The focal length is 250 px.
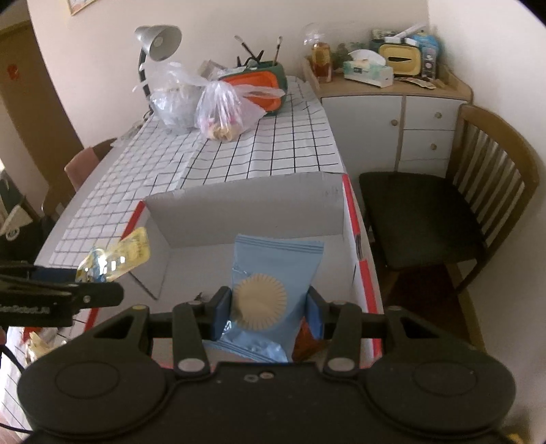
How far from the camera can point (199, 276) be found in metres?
0.351

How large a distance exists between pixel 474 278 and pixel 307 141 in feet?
2.839

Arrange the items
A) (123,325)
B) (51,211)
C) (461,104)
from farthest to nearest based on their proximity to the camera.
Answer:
(51,211) → (461,104) → (123,325)

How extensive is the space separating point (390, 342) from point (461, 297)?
3.795ft

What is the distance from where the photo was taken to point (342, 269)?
31.5 centimetres

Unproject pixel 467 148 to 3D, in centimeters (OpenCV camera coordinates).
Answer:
(73.3, -30.9, 68.4)

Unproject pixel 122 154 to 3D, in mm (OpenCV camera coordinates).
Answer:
(-496, -265, 735)

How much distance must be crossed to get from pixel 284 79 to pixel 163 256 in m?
0.569

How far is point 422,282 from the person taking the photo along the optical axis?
0.976 m

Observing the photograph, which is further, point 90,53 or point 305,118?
point 90,53

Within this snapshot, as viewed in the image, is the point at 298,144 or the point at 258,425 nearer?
the point at 258,425

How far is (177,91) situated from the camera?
633 millimetres

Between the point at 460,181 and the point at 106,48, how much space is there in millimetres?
1614

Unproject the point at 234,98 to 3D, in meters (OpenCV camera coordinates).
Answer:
(-0.077, -0.309, 0.528)

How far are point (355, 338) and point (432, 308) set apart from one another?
1.108 metres

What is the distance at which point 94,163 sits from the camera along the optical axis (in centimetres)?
84.1

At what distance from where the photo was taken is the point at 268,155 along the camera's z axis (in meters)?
0.532

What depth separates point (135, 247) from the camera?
15.7cm

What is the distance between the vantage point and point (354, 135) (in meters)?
0.787

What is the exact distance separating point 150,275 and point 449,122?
1.009m

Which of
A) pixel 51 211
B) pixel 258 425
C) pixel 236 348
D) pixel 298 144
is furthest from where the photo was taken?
pixel 51 211

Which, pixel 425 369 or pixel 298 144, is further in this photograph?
pixel 298 144

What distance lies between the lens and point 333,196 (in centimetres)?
30.1
